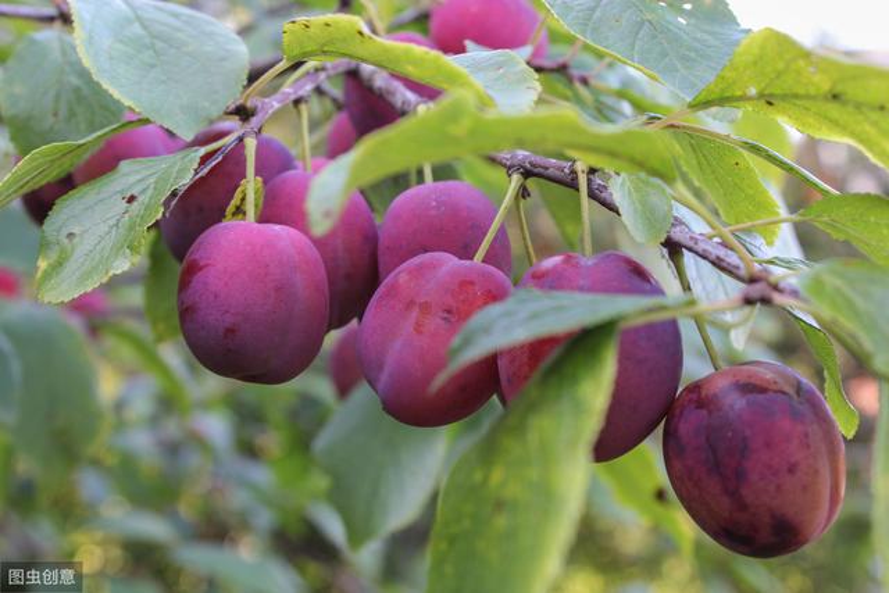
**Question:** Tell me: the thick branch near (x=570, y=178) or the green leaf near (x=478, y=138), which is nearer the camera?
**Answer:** I'd say the green leaf.

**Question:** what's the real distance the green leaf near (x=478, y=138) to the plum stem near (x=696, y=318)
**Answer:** About 0.077m, straight-line.

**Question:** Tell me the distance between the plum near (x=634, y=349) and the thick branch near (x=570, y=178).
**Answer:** Roughly 0.051m.

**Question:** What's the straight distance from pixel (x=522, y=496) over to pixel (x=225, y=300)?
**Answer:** About 0.091m, straight-line.

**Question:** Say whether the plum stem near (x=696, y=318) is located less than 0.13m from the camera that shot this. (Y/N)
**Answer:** N

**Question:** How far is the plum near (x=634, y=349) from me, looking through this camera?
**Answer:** 0.299m from the camera.

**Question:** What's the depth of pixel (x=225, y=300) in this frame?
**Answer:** Roughly 0.321m from the viewpoint.

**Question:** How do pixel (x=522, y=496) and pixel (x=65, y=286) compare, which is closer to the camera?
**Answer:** Pixel (x=522, y=496) is the nearer one.

